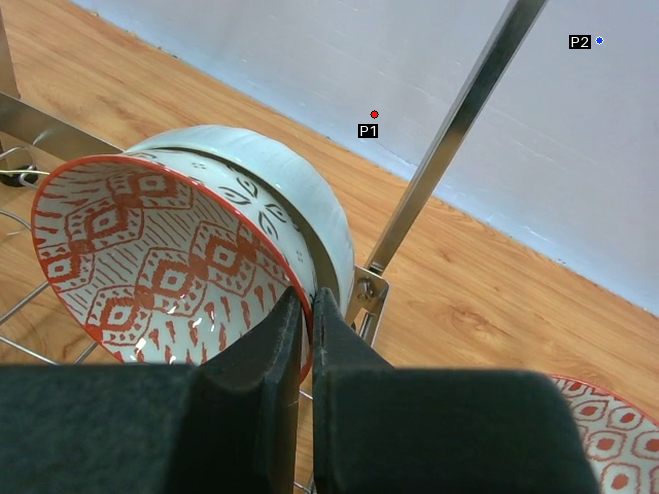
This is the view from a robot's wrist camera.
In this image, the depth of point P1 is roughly 46.1 cm.
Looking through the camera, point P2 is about 34.5 cm away.
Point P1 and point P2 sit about 21.8 cm from each other.
